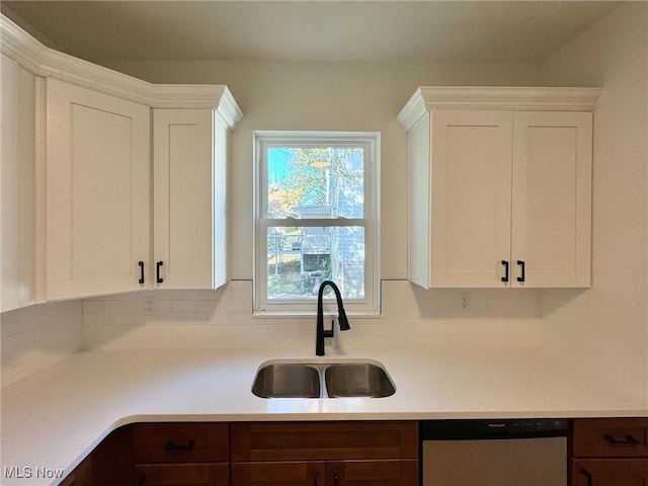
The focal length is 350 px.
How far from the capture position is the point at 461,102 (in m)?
1.67

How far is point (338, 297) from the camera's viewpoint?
1.82 metres

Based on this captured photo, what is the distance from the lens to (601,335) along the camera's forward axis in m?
1.63

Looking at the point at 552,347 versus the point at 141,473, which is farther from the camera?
the point at 552,347

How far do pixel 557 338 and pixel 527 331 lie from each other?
0.16 meters

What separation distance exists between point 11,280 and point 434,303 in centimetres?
194

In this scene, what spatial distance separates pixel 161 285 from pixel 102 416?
609mm

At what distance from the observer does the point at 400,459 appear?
1.34m

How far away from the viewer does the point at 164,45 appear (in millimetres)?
1843

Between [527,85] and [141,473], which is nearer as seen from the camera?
[141,473]

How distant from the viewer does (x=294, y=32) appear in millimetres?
1736

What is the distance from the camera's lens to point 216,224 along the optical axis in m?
1.75

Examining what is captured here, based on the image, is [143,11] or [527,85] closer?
[143,11]

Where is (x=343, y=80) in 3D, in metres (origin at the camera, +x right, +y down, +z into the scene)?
(0.11, -0.95, 2.03)

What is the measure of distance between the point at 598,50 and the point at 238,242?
6.75 feet

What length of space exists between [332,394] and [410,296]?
71 cm

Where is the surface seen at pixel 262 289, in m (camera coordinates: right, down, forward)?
(-0.37, 0.28, 2.12)

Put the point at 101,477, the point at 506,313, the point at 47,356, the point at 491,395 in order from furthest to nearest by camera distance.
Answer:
the point at 506,313 > the point at 47,356 > the point at 491,395 > the point at 101,477

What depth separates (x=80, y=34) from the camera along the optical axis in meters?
1.76

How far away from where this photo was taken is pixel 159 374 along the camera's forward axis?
165 cm

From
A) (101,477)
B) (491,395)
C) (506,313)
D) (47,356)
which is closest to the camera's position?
(101,477)

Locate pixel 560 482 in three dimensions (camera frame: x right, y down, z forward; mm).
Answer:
(928, 940, 1368)

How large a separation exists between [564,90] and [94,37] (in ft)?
7.68
